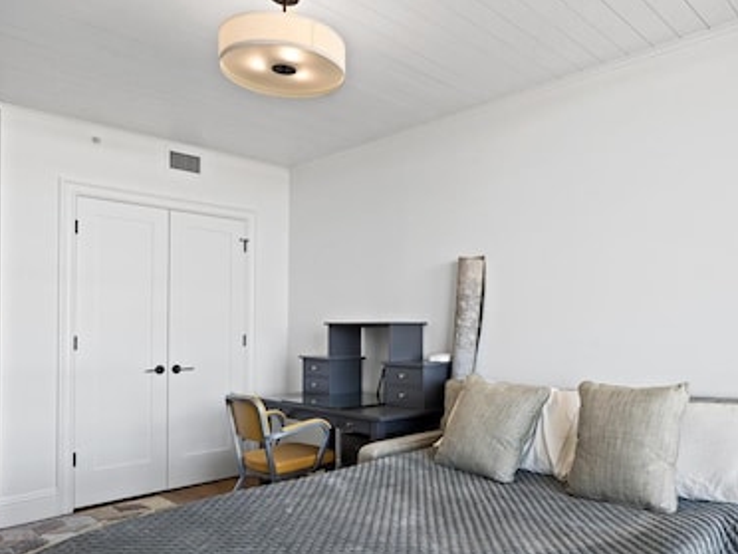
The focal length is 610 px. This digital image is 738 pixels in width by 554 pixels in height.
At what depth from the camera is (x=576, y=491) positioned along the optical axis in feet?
7.33

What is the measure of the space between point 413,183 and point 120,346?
7.90 feet

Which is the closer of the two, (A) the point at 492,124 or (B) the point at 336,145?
(A) the point at 492,124

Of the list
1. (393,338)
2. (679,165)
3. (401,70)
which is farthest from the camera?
(393,338)

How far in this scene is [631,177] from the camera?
2.99 metres

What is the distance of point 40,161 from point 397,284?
2455 mm

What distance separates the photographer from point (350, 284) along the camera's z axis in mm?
4765

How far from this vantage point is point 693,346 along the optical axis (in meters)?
2.68

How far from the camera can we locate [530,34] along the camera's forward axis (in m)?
2.90

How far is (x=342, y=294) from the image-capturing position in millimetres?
4852

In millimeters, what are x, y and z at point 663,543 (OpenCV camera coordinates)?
(877, 792, 1652)

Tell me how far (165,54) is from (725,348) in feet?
10.1

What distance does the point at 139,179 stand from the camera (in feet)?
15.7

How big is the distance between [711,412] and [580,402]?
20.6 inches

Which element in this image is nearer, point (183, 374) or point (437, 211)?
point (437, 211)

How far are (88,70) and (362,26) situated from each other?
1.61 meters

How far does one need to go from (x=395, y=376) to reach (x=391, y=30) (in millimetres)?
2032

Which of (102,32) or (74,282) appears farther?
(74,282)

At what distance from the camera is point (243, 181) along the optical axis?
208 inches

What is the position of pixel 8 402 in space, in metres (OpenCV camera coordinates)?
(-2.25, 0.81, 4.19)

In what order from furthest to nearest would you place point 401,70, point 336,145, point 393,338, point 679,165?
point 336,145, point 393,338, point 401,70, point 679,165

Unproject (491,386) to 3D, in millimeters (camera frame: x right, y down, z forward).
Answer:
(598, 531, 2861)

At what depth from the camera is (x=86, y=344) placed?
451cm
